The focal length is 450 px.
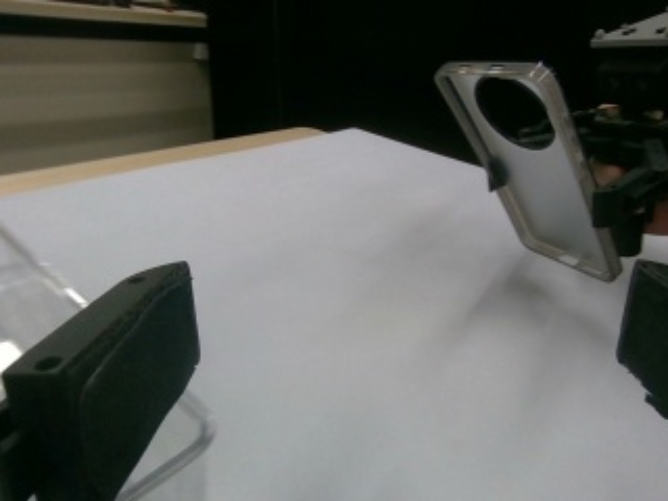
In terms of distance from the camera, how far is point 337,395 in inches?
9.14

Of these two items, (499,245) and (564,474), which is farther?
(499,245)

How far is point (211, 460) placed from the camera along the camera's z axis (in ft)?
0.636

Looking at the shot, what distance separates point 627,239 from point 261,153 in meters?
0.415

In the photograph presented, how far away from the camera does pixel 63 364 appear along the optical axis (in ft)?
0.197

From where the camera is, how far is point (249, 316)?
0.928ft

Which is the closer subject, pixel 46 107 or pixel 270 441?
pixel 270 441

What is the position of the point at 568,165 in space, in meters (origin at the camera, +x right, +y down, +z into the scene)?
(0.123, -0.044, 0.229)

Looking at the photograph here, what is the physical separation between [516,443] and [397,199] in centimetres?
30.9

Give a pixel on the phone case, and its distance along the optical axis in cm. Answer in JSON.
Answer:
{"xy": [543, 178], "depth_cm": 26.4}

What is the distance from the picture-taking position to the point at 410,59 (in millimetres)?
1349

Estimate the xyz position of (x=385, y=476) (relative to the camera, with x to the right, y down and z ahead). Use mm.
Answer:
(22, 98, 194)

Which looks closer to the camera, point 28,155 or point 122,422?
point 122,422

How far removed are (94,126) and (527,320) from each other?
165.1 centimetres

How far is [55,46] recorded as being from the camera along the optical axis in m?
1.409

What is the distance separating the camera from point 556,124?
0.686 feet

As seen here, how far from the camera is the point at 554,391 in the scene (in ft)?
0.820

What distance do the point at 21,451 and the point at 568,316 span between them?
0.335 meters
